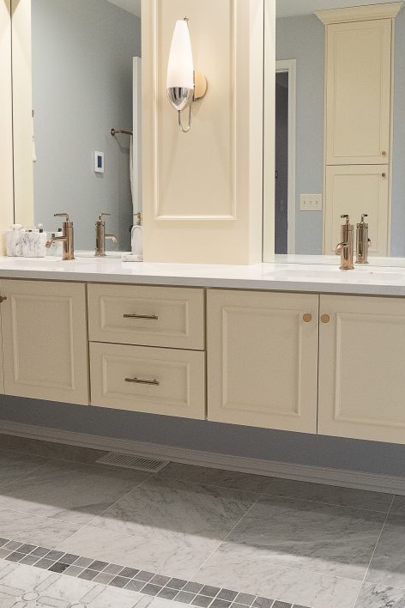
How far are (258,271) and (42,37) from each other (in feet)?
5.24

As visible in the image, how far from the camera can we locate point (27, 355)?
8.89ft

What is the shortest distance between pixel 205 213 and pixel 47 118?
100 cm

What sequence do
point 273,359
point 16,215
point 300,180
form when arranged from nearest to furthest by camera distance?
point 273,359
point 300,180
point 16,215

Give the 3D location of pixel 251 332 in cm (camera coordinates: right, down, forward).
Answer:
(16, 9, 230)

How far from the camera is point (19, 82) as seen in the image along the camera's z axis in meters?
3.26

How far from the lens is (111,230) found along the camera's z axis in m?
3.12

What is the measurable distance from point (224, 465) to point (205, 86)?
4.93 feet

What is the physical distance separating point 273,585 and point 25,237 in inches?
75.5

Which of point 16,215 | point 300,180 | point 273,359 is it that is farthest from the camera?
point 16,215

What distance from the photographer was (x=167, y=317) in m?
2.42

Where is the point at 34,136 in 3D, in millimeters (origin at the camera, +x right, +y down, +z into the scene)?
(-777, -780, 3270)

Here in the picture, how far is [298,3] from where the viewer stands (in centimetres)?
263

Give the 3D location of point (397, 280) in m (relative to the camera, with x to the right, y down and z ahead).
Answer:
(0.62, -0.08, 2.18)

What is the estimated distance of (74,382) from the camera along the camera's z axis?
2632 mm

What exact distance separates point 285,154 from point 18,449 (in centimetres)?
172

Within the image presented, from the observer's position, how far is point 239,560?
7.03 ft

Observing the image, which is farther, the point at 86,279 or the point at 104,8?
the point at 104,8

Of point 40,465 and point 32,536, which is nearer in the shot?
point 32,536

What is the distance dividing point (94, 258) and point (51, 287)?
0.54m

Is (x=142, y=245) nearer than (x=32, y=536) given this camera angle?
No

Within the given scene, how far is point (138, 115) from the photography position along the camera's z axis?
9.53 feet

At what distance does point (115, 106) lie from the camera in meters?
3.00
